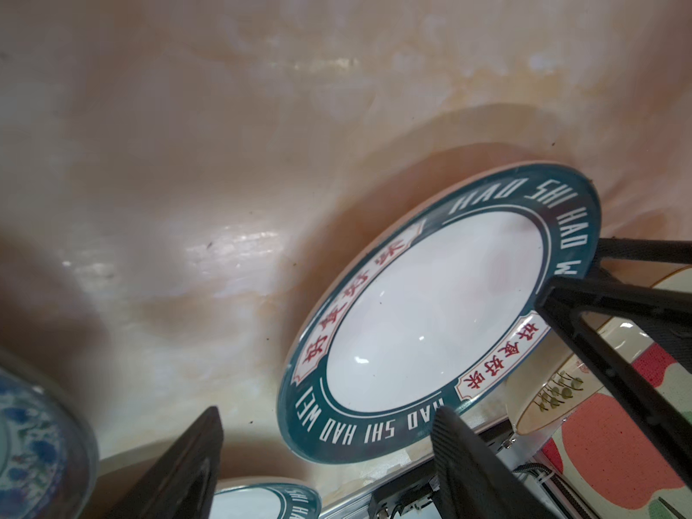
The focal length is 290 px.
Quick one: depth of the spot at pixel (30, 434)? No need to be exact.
Around 9 centimetres
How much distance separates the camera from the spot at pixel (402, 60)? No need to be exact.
Around 8 centimetres
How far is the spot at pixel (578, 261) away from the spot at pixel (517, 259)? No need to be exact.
Around 4 centimetres
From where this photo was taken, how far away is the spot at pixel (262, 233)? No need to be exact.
Around 9 centimetres
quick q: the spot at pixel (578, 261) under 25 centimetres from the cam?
Yep
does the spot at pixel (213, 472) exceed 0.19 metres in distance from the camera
Nope
